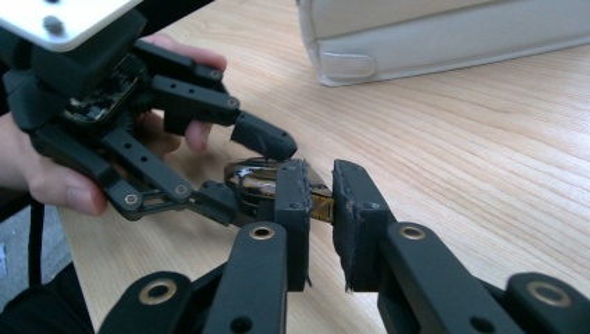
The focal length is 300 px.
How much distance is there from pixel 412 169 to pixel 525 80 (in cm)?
10.9

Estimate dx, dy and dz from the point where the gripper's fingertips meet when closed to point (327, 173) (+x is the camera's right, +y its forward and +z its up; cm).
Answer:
(1.2, 7.7, 0.2)

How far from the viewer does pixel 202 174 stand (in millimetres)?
219

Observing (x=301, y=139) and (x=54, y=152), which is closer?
(x=54, y=152)

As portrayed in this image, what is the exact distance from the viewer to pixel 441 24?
198 mm

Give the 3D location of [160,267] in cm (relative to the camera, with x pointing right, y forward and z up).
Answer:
(-7.7, 17.4, -5.9)

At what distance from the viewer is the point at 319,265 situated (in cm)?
15.2

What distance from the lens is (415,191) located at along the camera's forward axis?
0.17 metres

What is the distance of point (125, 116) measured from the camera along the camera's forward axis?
0.524ft

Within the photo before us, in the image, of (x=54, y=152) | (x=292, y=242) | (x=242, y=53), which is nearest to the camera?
(x=292, y=242)

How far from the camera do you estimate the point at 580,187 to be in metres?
0.15

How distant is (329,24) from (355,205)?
6.42 inches

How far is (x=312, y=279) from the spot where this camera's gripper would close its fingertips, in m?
0.06

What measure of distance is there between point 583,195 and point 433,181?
0.07 metres

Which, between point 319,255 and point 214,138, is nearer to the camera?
point 319,255

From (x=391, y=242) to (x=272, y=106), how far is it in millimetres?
205

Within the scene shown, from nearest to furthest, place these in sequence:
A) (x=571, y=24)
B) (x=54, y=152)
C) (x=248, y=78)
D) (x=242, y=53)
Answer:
(x=54, y=152) → (x=571, y=24) → (x=248, y=78) → (x=242, y=53)

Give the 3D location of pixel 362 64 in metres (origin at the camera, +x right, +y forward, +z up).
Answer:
(0.050, 0.220, 0.074)

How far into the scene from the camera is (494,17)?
19.4cm

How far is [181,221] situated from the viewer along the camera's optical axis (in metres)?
0.19

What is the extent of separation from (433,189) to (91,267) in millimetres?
210

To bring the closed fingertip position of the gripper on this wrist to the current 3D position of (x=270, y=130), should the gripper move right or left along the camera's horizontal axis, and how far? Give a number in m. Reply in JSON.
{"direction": "left", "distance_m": 0.023}

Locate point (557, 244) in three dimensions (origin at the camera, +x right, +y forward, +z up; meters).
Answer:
(0.115, 0.132, -0.034)

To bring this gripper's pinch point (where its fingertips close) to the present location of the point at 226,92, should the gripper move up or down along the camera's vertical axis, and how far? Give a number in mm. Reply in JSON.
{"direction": "up", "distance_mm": 53}

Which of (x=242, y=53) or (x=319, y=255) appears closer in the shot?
(x=319, y=255)

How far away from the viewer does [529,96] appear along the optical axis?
192 mm

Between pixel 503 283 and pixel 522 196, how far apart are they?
0.05 meters
